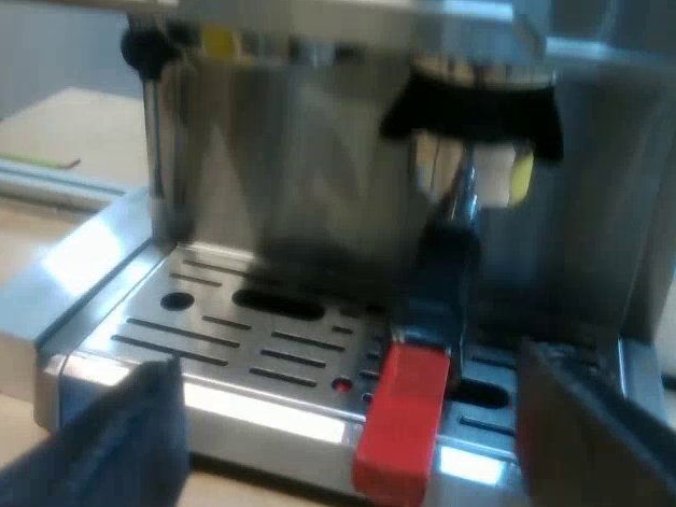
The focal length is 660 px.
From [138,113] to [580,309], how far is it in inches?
23.39

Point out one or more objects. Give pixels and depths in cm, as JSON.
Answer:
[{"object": "steam wand", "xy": [157, 137], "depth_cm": 39.6}, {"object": "drip tray", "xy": [243, 341], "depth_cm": 36.2}]

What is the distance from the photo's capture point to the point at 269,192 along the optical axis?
0.40m

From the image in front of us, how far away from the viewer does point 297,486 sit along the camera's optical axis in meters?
0.34

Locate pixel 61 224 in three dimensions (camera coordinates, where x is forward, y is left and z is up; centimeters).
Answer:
(55.6, 22.9, 2.4)

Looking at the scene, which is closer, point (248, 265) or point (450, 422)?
point (450, 422)

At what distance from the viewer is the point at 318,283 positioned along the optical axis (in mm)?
410

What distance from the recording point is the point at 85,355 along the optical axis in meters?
0.35

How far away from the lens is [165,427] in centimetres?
10.4

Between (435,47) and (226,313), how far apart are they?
0.715 ft

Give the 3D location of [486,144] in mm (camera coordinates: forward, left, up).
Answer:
(274, -62, 45)

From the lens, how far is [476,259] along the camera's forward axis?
26.9 centimetres

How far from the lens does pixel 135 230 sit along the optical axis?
1.498 feet

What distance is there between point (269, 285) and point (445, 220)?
0.16m

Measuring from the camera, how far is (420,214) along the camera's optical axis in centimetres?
38.4

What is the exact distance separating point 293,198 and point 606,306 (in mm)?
193

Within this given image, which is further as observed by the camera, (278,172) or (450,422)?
(278,172)

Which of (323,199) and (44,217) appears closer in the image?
(323,199)
